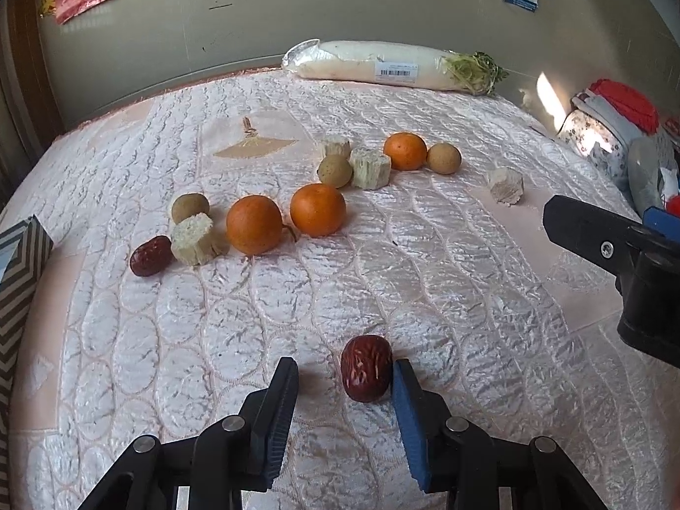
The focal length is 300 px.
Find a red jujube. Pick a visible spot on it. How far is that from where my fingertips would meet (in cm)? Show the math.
Where the fingertips would meet: pixel (342, 375), depth ≈ 13.1 cm
Red jujube: pixel (366, 368), depth ≈ 11.3 cm
Forward = object depth − fingertip depth = 11.3 − 13.1 = -1.8 cm
Right of the fingertips ≈ 0.9 cm
Down from the fingertips ≈ -0.7 cm
Total distance = √(forward² + right² + down²) = √((-1.8)² + 0.9² + (-0.7)²) = 2.1 cm
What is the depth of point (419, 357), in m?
0.134
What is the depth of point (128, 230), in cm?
17.8
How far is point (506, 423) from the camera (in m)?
0.115
